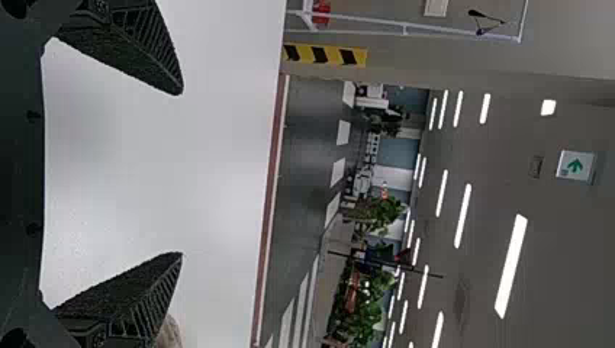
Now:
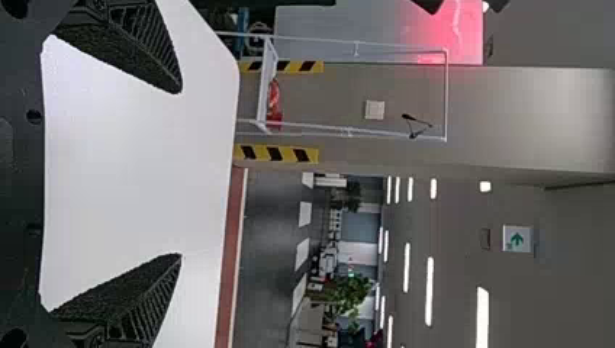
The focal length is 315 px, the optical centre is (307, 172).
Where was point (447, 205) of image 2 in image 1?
[497, 130]
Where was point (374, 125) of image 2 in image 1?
[435, 22]
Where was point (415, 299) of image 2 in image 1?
[446, 223]
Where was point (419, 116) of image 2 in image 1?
[489, 13]
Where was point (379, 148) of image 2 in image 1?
[436, 51]
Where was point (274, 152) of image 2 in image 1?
[319, 53]
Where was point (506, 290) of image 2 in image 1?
[549, 218]
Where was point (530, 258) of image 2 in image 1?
[584, 187]
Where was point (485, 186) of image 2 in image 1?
[547, 107]
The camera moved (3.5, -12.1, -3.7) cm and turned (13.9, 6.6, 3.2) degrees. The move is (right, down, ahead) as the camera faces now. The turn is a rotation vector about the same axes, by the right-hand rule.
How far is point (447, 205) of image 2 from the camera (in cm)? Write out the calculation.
Same point in image 1: (497, 130)
Lens distortion: small
Corrected for the turn = (497, 130) rotated by (-13.9, -6.6, -3.2) degrees = (449, 198)
Shift in y = 198 − 205 = -7 px, too small to triangulate
Estimated depth ≈ 538.1 cm
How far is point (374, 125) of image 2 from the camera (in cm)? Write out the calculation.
Same point in image 1: (435, 22)
Lens distortion: small
Corrected for the turn = (435, 22) rotated by (-13.9, -6.6, -3.2) degrees = (381, 106)
Shift in y = 106 − 125 = -19 px
Pixels from centre = 106 − 172 = -66 px
Depth = (focal length × move down − pixels from centre × move ahead) ÷ shift = (315 × (-12.1) − (-66) × (-3.7)) ÷ (-19) = (-3811.5 − 244.2) ÷ (-19) = -4055.7 ÷ (-19) = 213.5 cm
